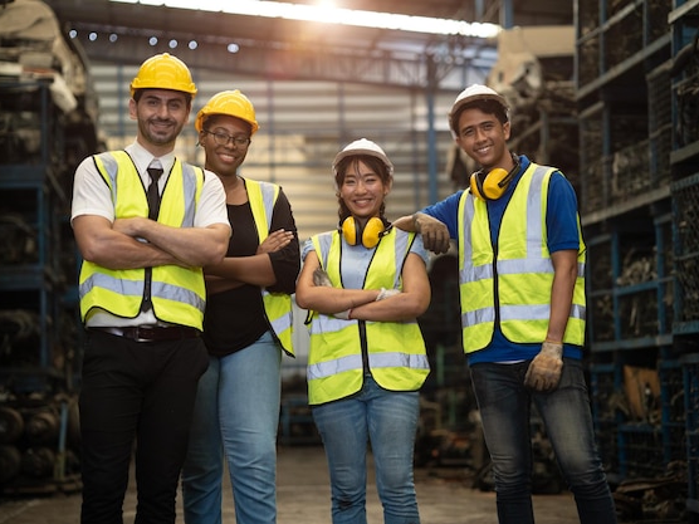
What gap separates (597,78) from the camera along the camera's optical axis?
10.5m

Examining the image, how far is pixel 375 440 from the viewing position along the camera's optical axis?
4620 mm

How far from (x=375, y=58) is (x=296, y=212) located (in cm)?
443

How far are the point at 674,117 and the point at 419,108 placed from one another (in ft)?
73.0

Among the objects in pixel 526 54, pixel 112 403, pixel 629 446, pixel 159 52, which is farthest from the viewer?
pixel 159 52

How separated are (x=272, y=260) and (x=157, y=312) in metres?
0.67

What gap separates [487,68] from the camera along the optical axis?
2928cm

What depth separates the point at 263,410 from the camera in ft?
15.0

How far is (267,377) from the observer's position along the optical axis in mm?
4619

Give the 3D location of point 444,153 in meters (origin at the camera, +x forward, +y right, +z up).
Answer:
(29.95, 2.49, 2.84)

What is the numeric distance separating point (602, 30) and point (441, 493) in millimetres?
4623

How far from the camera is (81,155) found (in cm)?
1586

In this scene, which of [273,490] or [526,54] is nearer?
[273,490]

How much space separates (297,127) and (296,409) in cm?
895

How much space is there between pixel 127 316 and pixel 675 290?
187 inches

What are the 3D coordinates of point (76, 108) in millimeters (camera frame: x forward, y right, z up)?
(15214, -3625, 2034)

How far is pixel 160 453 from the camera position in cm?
417

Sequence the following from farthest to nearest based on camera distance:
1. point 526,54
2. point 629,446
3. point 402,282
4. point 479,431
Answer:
point 526,54 > point 479,431 > point 629,446 > point 402,282

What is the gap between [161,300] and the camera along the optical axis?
419cm

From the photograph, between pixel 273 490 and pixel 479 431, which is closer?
pixel 273 490

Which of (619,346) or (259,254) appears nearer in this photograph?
(259,254)

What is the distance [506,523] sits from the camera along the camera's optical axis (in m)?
4.44

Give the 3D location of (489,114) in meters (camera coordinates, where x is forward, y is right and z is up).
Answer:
(4.68, 0.57, 0.60)
